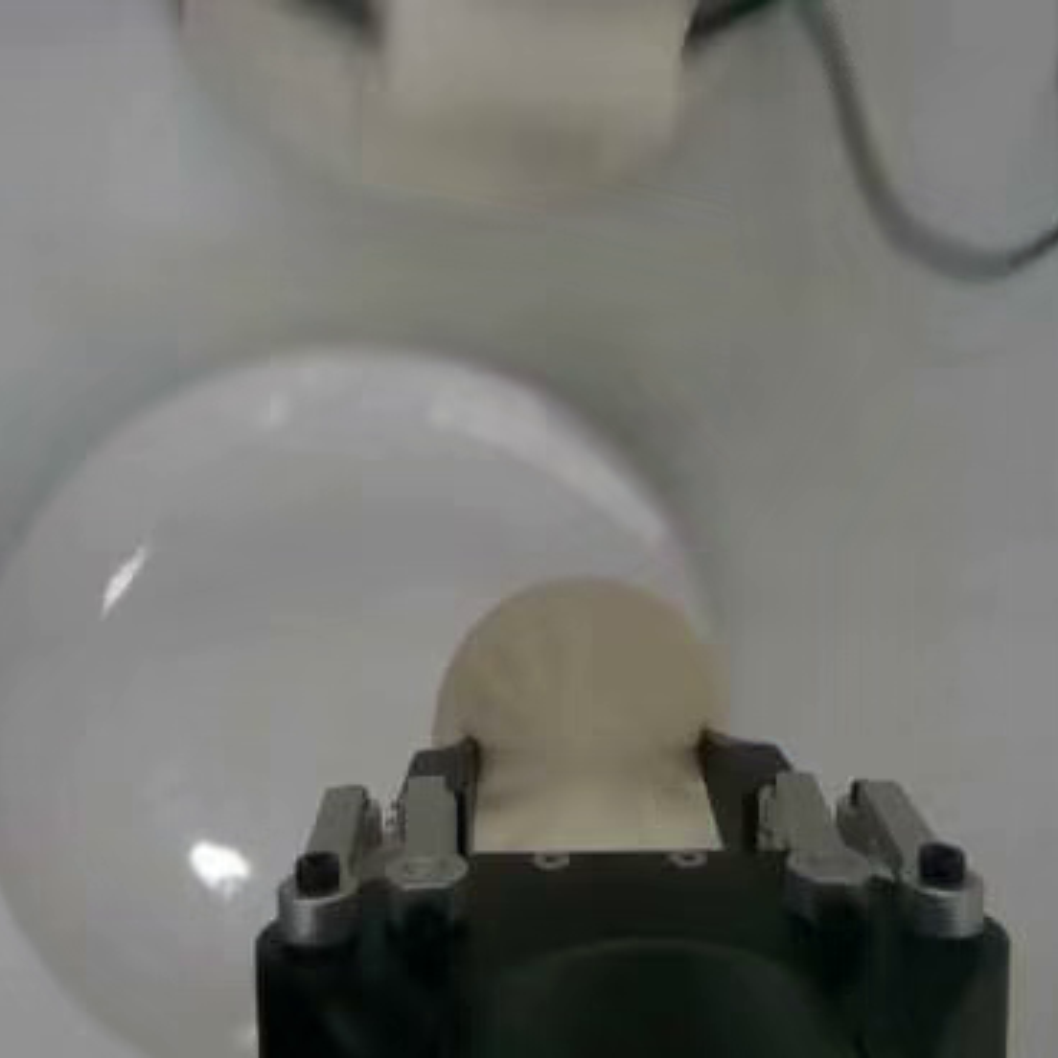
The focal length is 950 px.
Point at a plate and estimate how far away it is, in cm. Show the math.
Pixel: (202, 659)
Endpoints: (16, 914), (524, 389)
Size in the image = sqrt((524 - 16)**2 + (914 - 389)**2) = 731 px
Real size ~ 29.8 cm
Distance = focal length * real size / size in the image = 950 * 29.8 / 731 = 38.7 cm
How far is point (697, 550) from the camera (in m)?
0.460
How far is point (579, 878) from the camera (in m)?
0.157
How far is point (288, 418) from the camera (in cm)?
40.3
